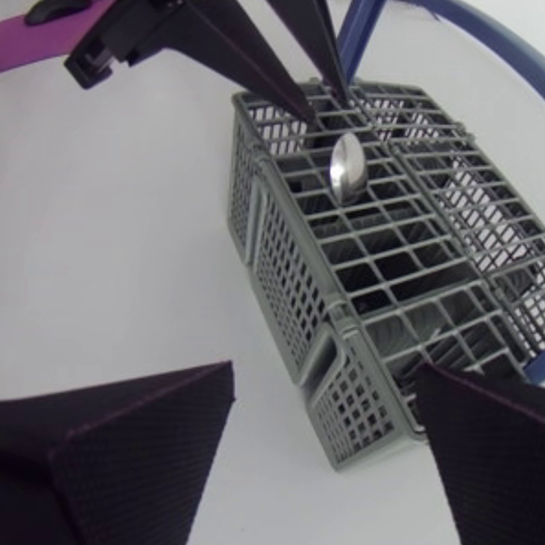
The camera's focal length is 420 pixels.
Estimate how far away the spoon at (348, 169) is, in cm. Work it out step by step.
Real size ≈ 3.3 cm
Opposite edges: (348, 133), (348, 200)
Size in pixels = 200 - 133 = 67 px
Distance from the camera = focal length · real size / size in pixels = 420 · 3.3 / 67 = 20.7 cm
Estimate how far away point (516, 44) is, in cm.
13.3
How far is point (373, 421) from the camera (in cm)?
17.4
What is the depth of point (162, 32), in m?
0.136
